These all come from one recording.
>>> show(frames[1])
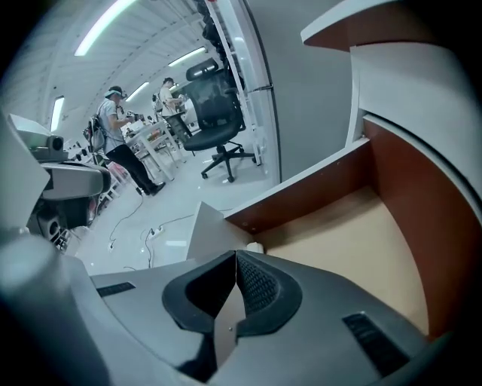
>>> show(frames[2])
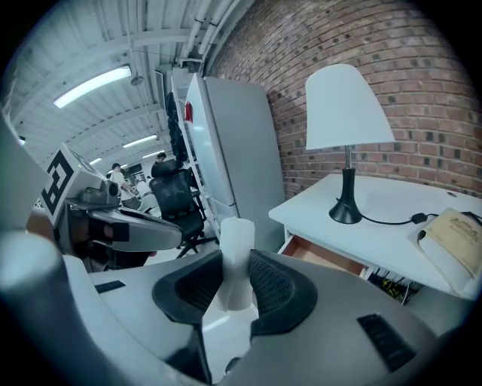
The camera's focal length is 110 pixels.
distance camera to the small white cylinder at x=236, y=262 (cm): 9.9
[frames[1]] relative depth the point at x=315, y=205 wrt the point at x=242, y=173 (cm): -98.1
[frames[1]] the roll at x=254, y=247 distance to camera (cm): 21.6
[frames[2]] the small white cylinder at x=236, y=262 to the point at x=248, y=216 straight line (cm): 72.0
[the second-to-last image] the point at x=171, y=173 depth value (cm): 170.7
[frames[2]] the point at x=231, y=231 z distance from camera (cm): 10.9
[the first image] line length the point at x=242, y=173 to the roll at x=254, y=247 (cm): 100.6
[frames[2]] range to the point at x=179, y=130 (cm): 95.6
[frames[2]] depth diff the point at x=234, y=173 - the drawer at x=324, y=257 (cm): 34.4
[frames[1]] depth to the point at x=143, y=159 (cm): 139.9
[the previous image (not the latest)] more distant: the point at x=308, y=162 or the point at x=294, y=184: point at x=308, y=162
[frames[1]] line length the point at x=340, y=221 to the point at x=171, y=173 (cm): 204.8
